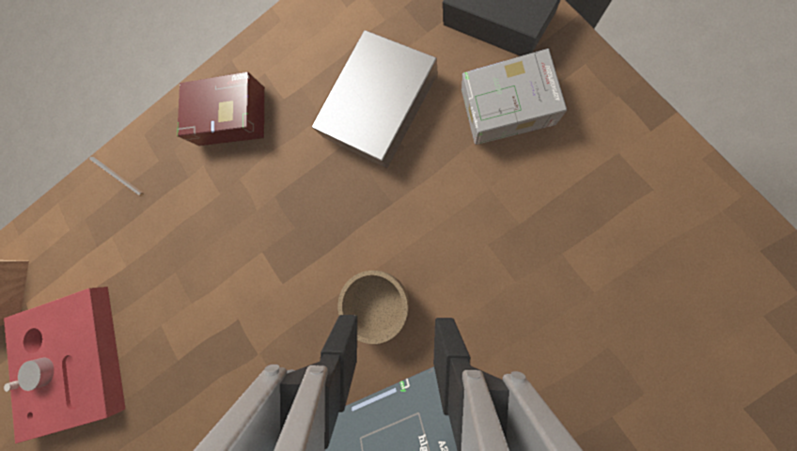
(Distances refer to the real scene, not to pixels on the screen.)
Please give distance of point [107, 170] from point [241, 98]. ~186 millimeters
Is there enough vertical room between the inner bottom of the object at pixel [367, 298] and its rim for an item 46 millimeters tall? no
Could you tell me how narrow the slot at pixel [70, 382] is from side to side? ~15 millimeters
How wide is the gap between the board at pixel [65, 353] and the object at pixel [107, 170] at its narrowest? ~100 millimeters
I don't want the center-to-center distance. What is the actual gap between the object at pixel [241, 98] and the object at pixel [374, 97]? ~62 millimeters
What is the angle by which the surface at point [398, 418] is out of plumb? ~56 deg
